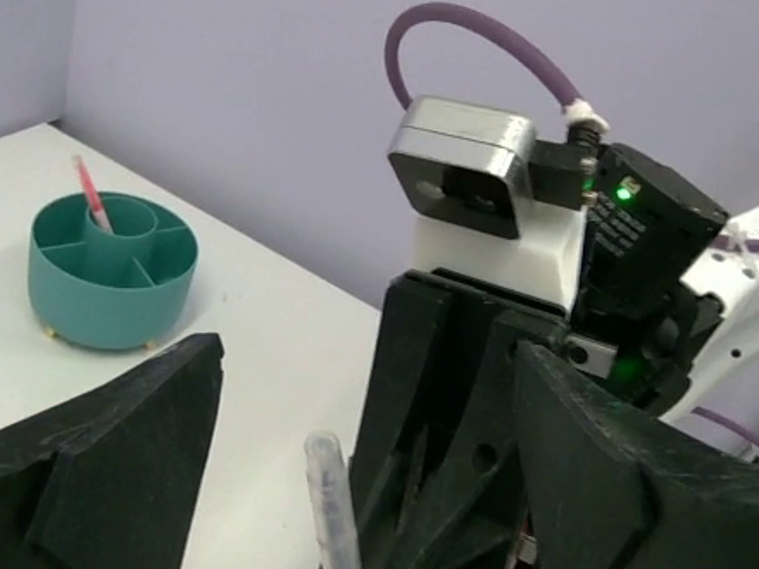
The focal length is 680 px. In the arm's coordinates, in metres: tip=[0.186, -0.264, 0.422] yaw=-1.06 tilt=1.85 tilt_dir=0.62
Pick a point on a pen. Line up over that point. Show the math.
Pen: pixel (326, 525)
Going straight down, the gripper lands: below the image
Error right in the image ~ 0.009 m
Error up in the image ~ -0.005 m (as if seen from straight overhead; perspective puts the point's pixel above the landing spot)
Image right, in the arm's axes = (cos(yaw), sin(yaw)) = (cos(-1.06), sin(-1.06)) = (0.489, -0.872)
Image up, in the arm's axes = (-sin(yaw), cos(yaw)) = (0.872, 0.489)
Move = error right * image right + error up * image up = 0.009 * (0.489, -0.872) + (-0.005) * (0.872, 0.489) = (0.000, -0.010) m
Target = tip + move = (0.186, -0.264) + (0.000, -0.010) = (0.186, -0.274) m
Length of the move = sqrt(0.000**2 + (-0.010)**2) = 0.010 m
Lined up already (within 0.02 m)? 0.010 < 0.02, so yes
